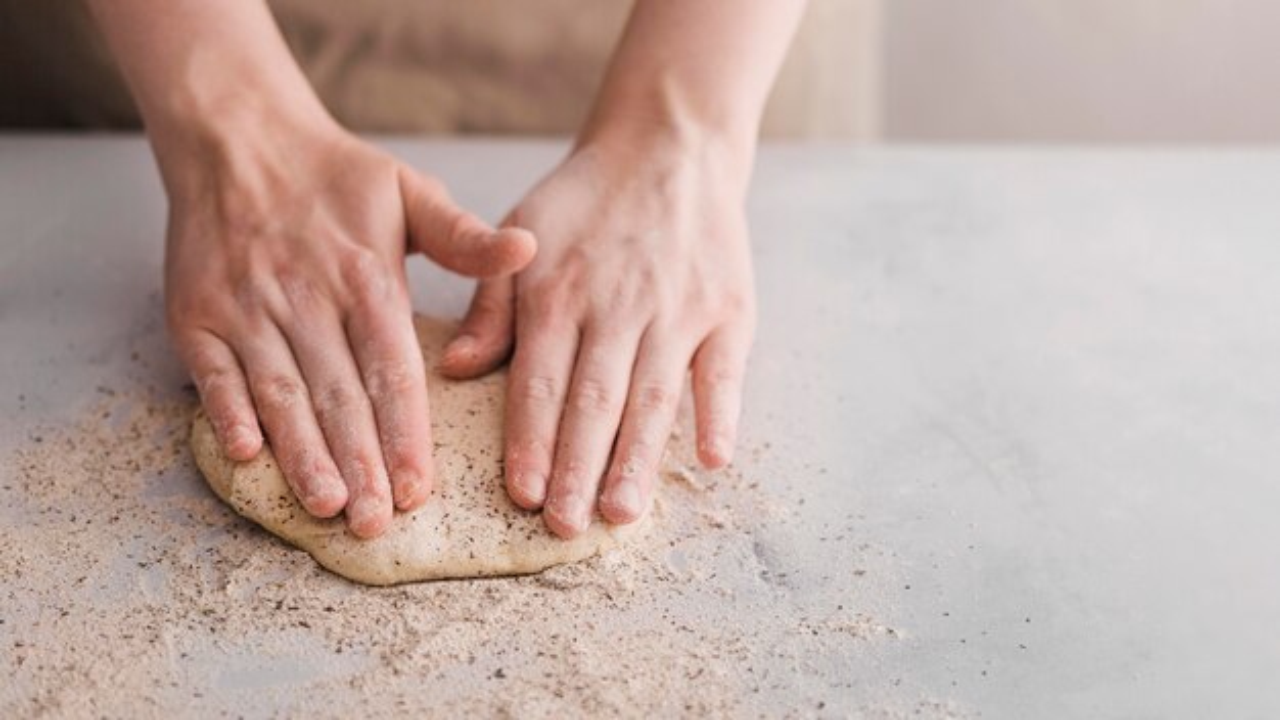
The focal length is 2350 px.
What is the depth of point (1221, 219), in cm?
120.7
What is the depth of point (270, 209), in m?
1.056
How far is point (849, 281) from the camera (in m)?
1.142
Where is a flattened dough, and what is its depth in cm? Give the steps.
Pixel: (436, 526)
Opposite edges: (211, 485), (641, 530)
Apparent span = √((641 - 211)² + (530 - 485)²) = 432 px
Real span ≈ 17.5 cm
Depth = focal length × real span / apparent span = 2350 × 17.5 / 432 = 95.2 cm
